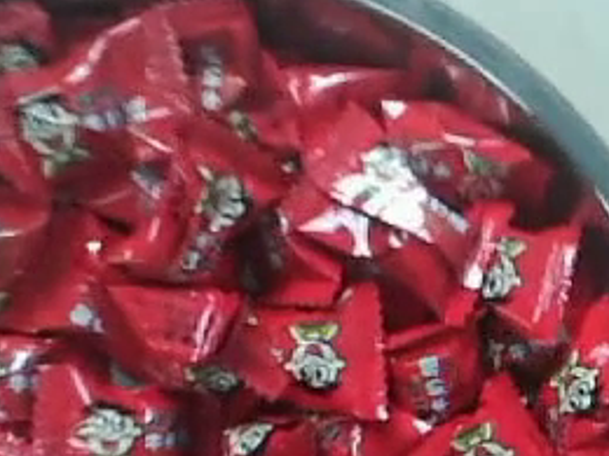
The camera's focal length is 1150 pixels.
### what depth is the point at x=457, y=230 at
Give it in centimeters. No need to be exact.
24

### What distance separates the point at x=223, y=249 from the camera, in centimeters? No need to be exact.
25

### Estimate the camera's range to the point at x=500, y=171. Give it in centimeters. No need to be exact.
25

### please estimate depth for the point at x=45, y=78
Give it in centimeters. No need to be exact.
25

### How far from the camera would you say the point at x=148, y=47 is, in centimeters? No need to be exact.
25

